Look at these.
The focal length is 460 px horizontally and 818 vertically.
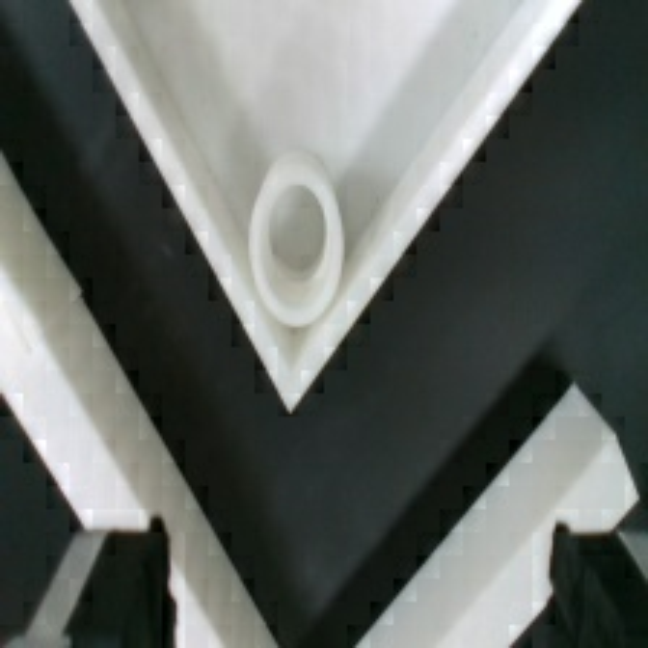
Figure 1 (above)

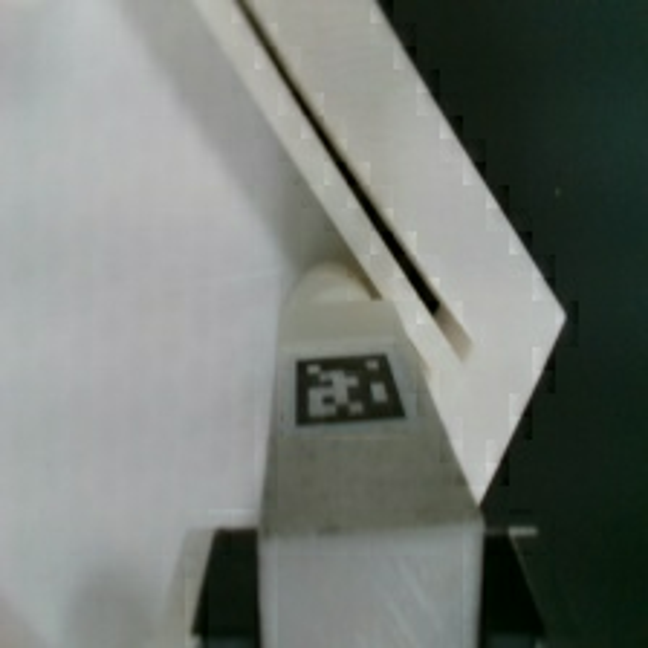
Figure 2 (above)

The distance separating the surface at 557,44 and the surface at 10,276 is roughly 17.3 cm.
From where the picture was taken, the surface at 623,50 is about 14.8 cm away.
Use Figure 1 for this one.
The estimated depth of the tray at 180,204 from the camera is 15.3 cm.
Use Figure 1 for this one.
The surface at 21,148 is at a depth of 17.8 cm.
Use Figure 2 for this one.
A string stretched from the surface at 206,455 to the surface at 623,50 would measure 15.4 cm.
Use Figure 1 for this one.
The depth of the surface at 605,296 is 19.8 cm.
